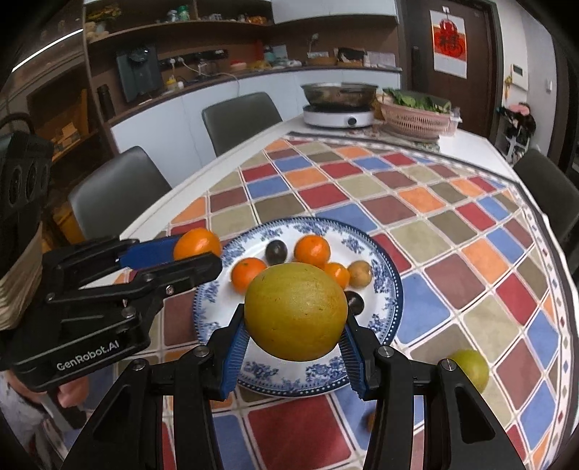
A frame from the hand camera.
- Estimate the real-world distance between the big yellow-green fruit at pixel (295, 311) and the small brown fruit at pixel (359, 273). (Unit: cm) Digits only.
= 14.1
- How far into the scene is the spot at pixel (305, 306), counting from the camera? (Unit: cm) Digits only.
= 8.6
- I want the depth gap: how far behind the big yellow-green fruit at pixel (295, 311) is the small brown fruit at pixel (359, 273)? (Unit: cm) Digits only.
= 12.5
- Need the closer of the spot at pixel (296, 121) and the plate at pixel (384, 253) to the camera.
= plate at pixel (384, 253)
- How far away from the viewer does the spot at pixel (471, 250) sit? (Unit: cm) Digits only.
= 23.8
